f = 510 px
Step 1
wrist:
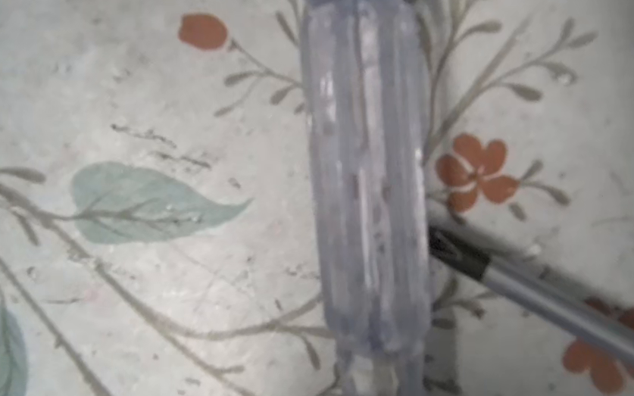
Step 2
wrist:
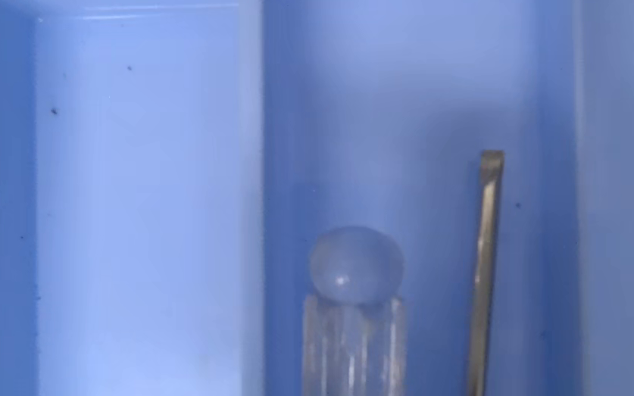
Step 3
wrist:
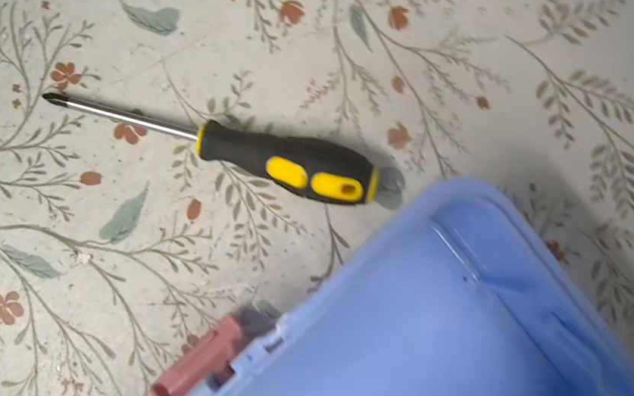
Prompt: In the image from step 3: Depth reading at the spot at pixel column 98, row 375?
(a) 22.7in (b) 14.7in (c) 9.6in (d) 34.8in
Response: (c) 9.6in

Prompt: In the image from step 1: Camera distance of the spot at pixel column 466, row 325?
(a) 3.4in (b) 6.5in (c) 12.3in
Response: (a) 3.4in

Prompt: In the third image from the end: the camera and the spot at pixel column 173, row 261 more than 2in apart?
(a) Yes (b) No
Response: (a) Yes

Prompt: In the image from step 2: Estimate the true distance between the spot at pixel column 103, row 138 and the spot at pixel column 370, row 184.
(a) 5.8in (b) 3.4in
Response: (b) 3.4in

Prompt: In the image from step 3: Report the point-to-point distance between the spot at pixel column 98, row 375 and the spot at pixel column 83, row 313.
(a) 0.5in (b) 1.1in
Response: (b) 1.1in

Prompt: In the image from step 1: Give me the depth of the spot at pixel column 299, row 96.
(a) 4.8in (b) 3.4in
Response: (b) 3.4in

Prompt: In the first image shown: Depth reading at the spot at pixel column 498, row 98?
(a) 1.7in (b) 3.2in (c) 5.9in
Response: (b) 3.2in

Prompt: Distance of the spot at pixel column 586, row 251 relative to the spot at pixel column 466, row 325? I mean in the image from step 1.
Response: 0.9in

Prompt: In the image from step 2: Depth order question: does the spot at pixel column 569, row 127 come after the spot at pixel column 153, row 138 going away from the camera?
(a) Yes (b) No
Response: (b) No

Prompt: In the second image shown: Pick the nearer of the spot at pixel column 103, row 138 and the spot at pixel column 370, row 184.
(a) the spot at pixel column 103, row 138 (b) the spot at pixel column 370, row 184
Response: (b) the spot at pixel column 370, row 184

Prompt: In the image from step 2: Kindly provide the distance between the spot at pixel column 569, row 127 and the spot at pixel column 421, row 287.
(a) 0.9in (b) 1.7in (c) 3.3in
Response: (b) 1.7in

